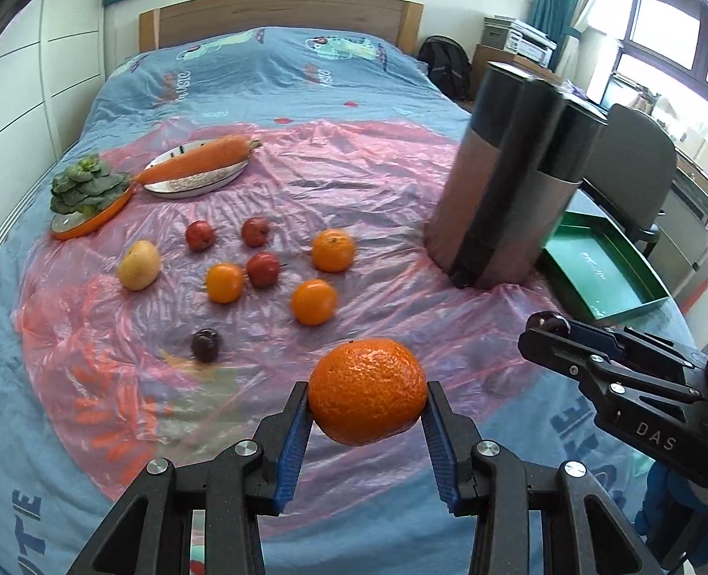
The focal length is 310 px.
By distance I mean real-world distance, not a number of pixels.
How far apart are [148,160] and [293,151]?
0.920 ft

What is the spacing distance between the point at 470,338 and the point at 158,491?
10.36 inches

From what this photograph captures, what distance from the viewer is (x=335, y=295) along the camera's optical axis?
27.3 centimetres

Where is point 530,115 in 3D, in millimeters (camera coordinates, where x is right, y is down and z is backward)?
(113, -116, -154)

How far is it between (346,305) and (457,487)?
22.6cm

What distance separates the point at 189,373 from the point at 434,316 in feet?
0.73

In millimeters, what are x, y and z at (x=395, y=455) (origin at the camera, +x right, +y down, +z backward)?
(29, 120, -195)

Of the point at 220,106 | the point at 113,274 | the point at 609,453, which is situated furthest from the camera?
the point at 220,106

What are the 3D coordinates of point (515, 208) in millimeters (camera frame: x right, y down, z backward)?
(122, -62, -206)

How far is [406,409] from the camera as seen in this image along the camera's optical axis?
0.09 m

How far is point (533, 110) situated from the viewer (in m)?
0.15

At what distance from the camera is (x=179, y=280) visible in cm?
28.0

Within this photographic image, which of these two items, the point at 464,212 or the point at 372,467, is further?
the point at 464,212

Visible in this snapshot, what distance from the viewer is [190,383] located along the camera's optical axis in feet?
0.70

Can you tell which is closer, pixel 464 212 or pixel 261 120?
pixel 464 212

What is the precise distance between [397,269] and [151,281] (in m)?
0.26

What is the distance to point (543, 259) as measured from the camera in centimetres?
34.6

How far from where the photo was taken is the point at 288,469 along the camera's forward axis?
0.07 m

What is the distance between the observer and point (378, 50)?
107.6cm

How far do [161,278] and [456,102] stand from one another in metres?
1.78

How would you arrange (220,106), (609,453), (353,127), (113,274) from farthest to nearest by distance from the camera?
(220,106), (353,127), (113,274), (609,453)

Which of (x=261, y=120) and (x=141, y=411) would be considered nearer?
(x=141, y=411)

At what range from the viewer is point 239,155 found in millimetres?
433
